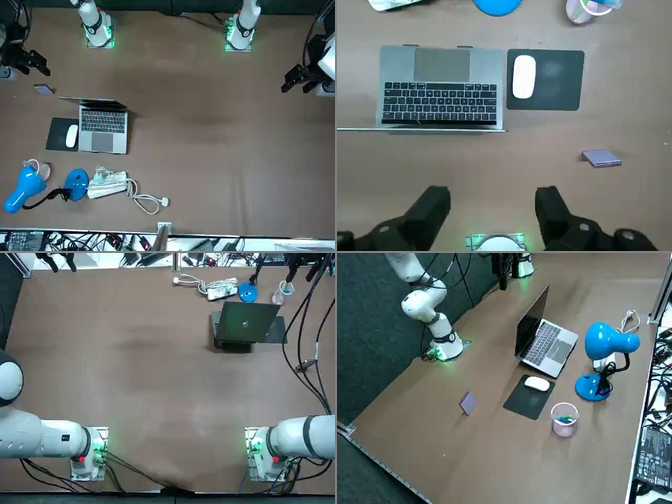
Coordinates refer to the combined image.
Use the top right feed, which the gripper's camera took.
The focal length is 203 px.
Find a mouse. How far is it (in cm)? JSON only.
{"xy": [524, 77], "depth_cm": 53.0}
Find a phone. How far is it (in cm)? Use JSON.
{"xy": [601, 157], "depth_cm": 56.2}
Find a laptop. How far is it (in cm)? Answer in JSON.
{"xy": [442, 88], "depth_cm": 49.8}
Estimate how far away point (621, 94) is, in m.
0.575
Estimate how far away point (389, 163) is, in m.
0.608
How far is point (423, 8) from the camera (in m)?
0.503
